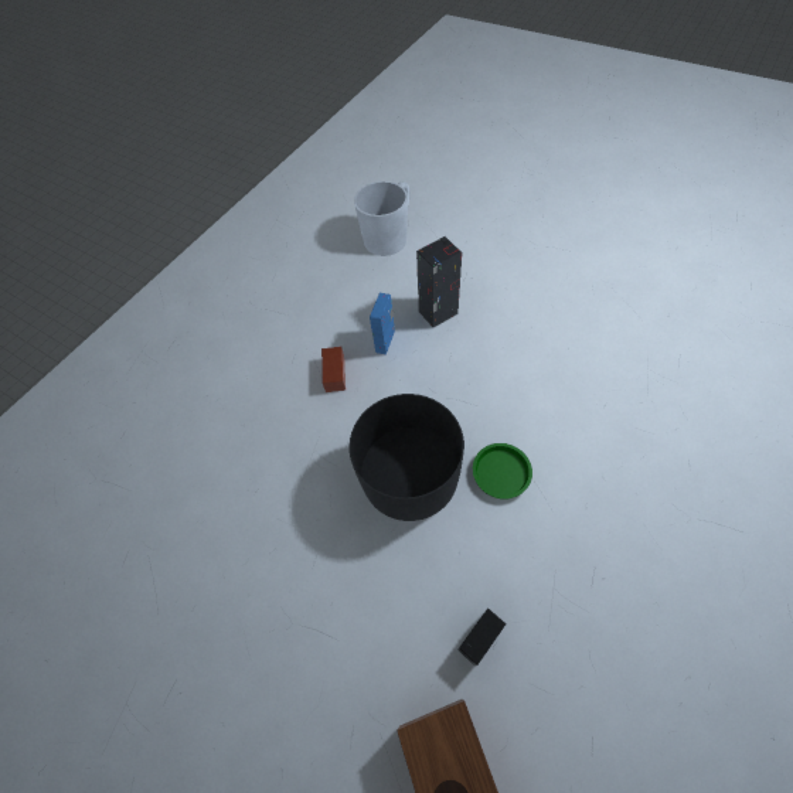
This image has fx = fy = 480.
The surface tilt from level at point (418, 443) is 0 degrees.
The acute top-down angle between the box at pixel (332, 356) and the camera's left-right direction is 85 degrees.
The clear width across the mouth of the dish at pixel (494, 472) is 56 mm.
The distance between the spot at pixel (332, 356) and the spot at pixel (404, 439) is 139 mm.
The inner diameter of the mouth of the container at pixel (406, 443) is 108 mm.
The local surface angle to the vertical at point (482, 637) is 90 degrees.
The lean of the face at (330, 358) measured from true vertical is 90 degrees.
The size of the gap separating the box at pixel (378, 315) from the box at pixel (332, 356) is 40 mm.
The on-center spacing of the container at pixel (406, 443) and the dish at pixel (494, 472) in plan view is 99 mm.
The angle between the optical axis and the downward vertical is 30 degrees.
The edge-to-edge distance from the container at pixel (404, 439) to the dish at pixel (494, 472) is 14 mm.
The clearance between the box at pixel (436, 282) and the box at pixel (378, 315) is 44 mm.
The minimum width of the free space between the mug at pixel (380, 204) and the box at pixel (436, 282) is 107 mm.
